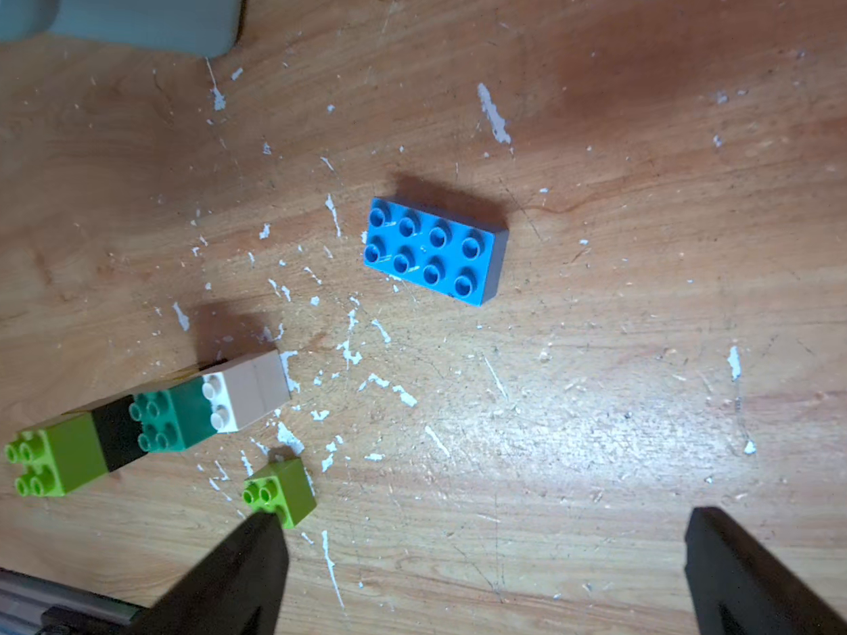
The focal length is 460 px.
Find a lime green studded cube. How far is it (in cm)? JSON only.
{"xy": [275, 492], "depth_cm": 27.3}
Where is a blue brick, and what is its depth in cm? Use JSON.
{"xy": [438, 253], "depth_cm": 20.5}
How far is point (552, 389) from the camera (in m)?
0.215
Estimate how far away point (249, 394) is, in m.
0.258
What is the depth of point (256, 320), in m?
0.286
